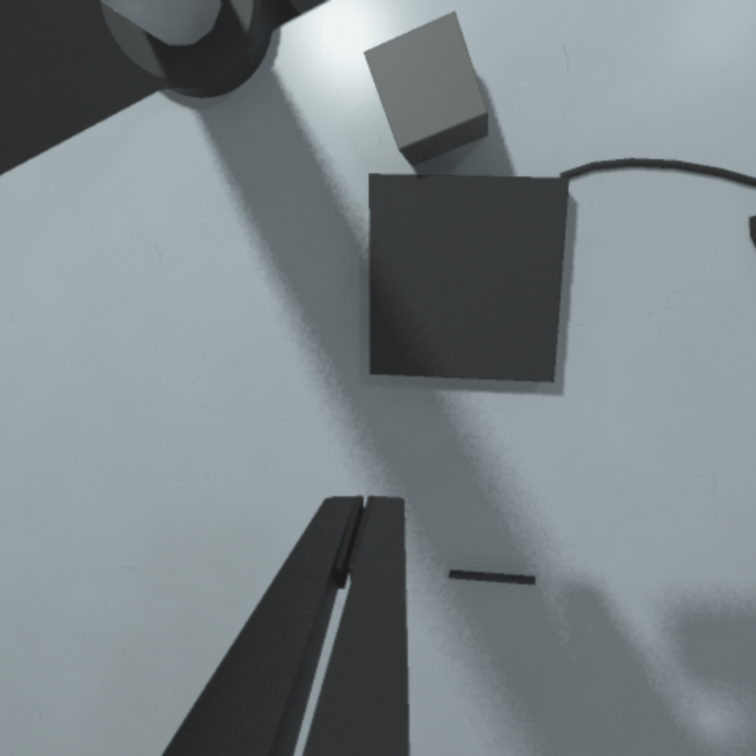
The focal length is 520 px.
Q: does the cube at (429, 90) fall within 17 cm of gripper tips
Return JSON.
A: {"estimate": false}
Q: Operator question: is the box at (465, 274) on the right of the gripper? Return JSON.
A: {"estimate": true}
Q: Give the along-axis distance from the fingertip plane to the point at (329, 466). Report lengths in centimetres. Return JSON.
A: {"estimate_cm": 20.8}
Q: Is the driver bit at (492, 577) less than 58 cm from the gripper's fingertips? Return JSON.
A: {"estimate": true}
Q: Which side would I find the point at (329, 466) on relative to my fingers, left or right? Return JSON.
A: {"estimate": "left"}
